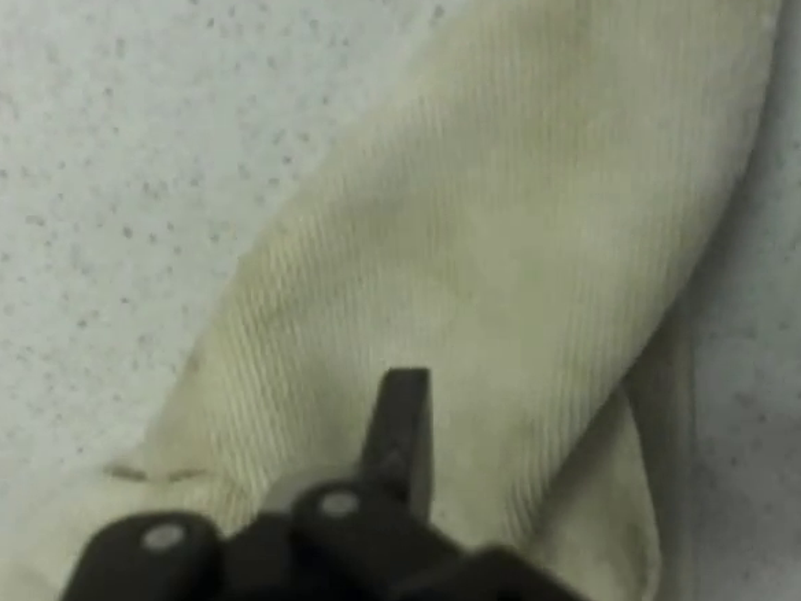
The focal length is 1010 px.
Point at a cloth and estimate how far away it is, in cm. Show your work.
Position in the image: (477, 254)
Edges: (280, 213), (657, 536)
Span in pixels = sqrt((657 - 280)**2 + (536 - 213)**2) = 496 px
True span ~ 11.5 cm
Distance = focal length * true span / span in pixels = 1010 * 11.5 / 496 = 23.4 cm
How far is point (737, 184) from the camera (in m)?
0.230
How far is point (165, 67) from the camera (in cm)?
22.8
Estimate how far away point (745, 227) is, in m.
0.235
